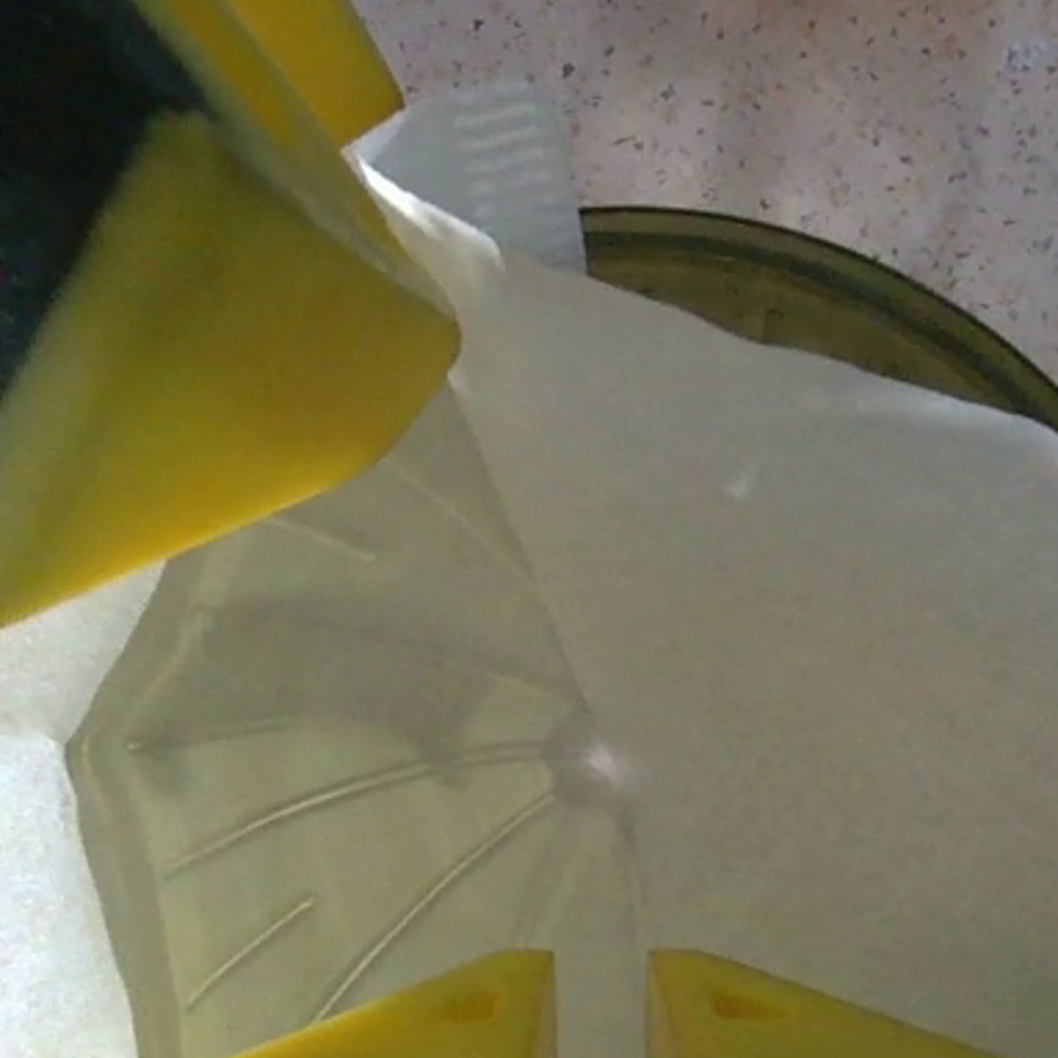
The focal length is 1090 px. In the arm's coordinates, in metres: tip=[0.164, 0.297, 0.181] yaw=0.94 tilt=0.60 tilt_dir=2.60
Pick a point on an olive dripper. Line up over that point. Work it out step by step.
Olive dripper: at (912, 302)
Spot straight below the gripper: (640, 840)
Offset right in the picture ≈ 0.029 m
Offset up in the picture ≈ 0.062 m
Picture right, in the arm's axes = (cos(yaw), sin(yaw)) = (cos(0.94), sin(0.94)) = (0.590, 0.808)
Picture up, in the arm's axes = (-sin(yaw), cos(yaw)) = (-0.808, 0.590)
Move = offset right * picture right + offset up * picture up = 0.029 * (0.590, 0.808) + 0.062 * (-0.808, 0.590) = (-0.033, 0.060) m
Target = tip + move = (0.164, 0.297) + (-0.033, 0.060) = (0.131, 0.357) m
Distance to move = sqrt((-0.033)^2 + 0.060^2) = 0.068 m
Lined up before the move (within 0.02 m)? 0.068 >= 0.02, so no
